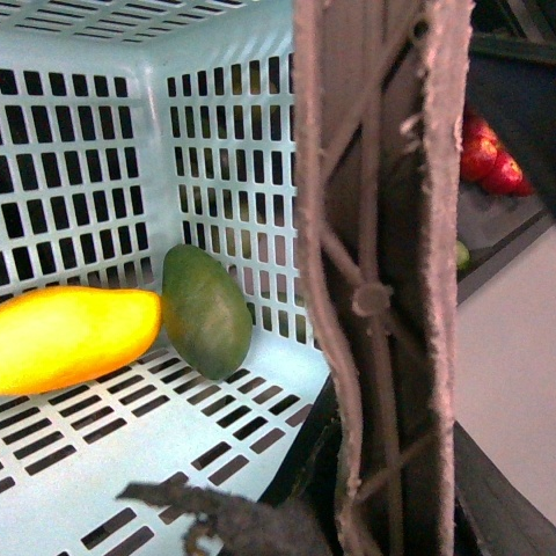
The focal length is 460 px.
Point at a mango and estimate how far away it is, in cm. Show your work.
Position in the image: (58, 338)
Endpoints: (63, 286), (63, 388)
Size in pixels = 388 - 286 = 102 px
Actual size: about 6.2 cm
Depth = focal length * actual size / size in pixels = 460 * 6.2 / 102 = 28.0 cm
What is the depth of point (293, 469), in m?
0.073
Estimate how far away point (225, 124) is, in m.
0.290
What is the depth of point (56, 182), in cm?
28.8
